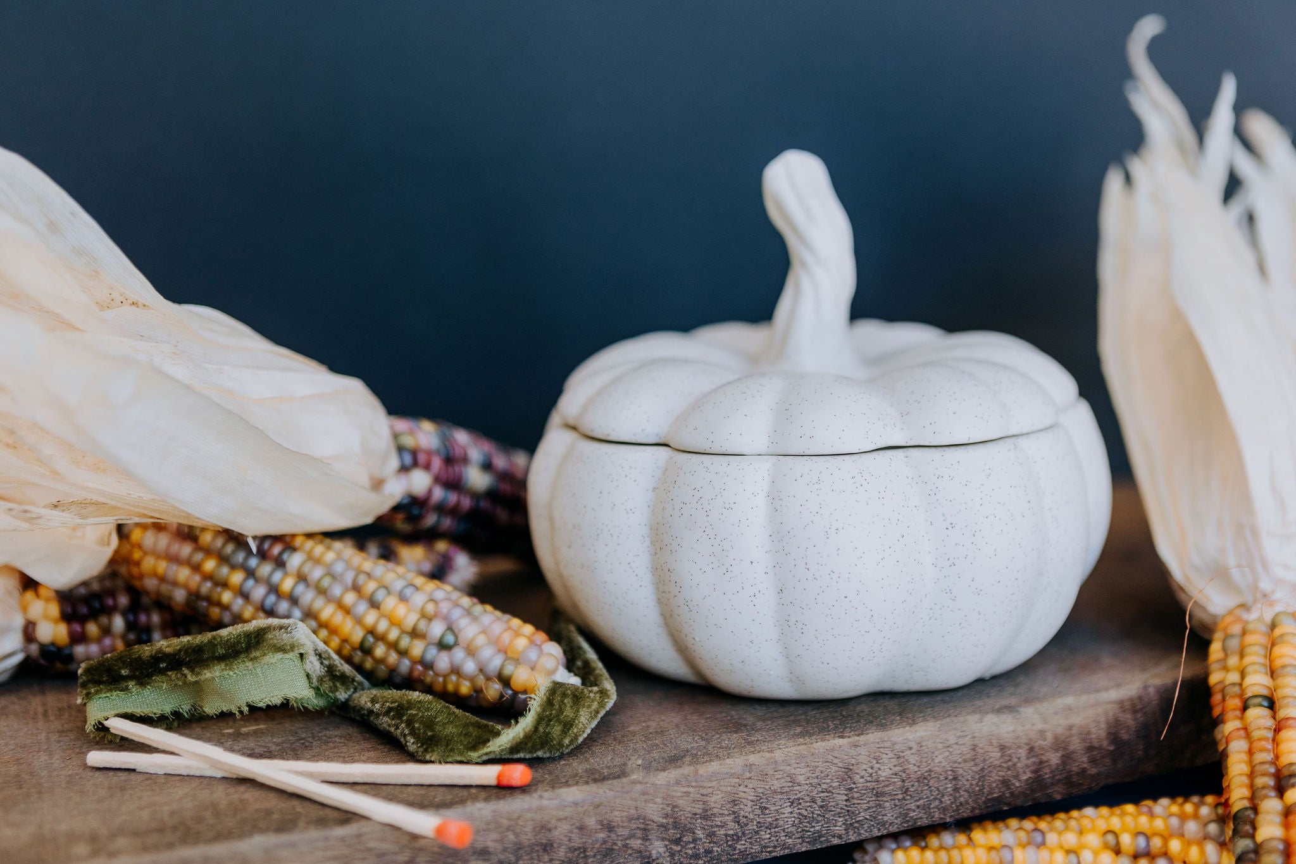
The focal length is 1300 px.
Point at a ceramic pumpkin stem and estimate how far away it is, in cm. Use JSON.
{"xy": [810, 269], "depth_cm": 32.7}
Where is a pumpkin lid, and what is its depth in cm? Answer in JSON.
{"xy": [816, 364], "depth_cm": 32.5}
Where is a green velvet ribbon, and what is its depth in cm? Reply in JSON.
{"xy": [333, 687], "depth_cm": 29.5}
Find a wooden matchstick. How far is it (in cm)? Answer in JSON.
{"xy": [331, 770], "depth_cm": 26.6}
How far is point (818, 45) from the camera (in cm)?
44.1
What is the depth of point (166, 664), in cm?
29.4
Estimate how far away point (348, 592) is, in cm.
30.6
